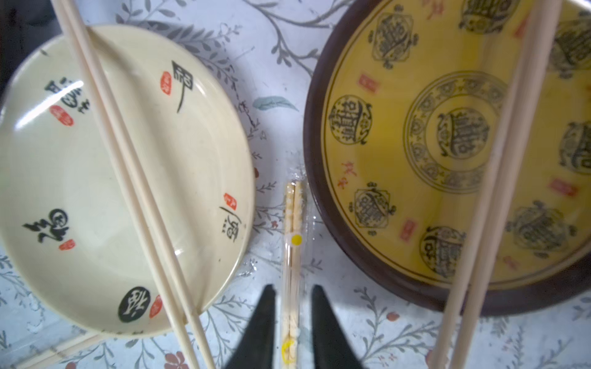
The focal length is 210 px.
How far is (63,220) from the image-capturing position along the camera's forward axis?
0.411ft

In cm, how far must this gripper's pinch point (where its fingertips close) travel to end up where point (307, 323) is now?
3.7

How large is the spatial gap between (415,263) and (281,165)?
83 millimetres

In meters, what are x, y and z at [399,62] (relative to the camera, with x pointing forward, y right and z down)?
(0.101, 0.052, -0.054)

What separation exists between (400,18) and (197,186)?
0.424ft

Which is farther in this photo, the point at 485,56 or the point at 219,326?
the point at 219,326

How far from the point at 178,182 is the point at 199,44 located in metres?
0.073

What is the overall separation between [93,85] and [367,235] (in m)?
0.148

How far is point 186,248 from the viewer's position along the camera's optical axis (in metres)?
0.119

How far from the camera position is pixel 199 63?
0.098m

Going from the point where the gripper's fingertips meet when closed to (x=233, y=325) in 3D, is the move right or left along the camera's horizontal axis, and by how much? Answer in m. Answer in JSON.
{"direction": "left", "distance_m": 0.037}

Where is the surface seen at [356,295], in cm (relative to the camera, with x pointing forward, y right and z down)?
(11.6, 3.6, 6.0)

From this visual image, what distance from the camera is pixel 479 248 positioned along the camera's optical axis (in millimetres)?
84

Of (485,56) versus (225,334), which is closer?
(485,56)

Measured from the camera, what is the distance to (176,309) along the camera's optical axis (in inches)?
4.04

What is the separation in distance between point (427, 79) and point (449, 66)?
0.012m

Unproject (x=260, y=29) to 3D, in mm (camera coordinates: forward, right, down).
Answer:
(112, -18, -77)

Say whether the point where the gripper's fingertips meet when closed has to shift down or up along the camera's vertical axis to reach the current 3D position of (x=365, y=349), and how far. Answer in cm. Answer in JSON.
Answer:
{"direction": "down", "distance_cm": 3.9}

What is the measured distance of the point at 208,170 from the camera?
115 mm

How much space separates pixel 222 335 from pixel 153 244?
68mm

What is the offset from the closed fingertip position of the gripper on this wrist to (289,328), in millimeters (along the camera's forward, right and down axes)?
(24, -3, 29)

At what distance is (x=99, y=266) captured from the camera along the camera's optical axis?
0.125 metres

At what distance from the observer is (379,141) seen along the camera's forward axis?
10.5cm

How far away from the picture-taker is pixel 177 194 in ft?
0.388

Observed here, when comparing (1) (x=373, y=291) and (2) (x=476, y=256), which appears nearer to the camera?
(2) (x=476, y=256)
